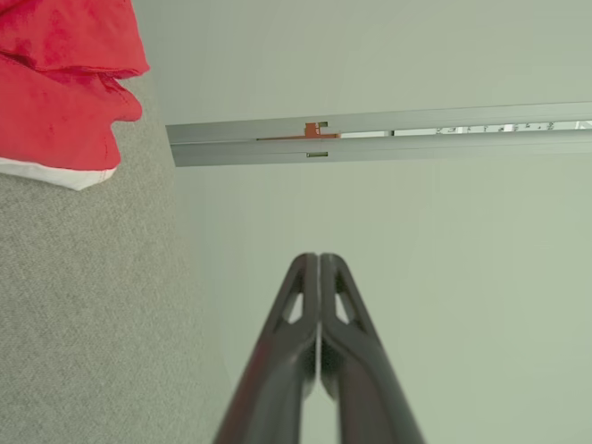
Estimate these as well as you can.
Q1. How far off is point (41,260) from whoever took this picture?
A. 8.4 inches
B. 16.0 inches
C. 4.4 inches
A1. A

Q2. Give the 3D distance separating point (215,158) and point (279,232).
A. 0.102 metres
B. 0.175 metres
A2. B

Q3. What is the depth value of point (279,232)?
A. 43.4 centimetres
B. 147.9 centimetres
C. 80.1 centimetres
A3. C

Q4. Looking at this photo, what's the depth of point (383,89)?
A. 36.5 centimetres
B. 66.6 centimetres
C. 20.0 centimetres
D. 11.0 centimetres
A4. B

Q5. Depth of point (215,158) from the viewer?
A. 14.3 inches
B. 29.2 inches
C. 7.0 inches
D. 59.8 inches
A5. B

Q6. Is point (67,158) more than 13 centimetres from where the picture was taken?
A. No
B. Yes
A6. B

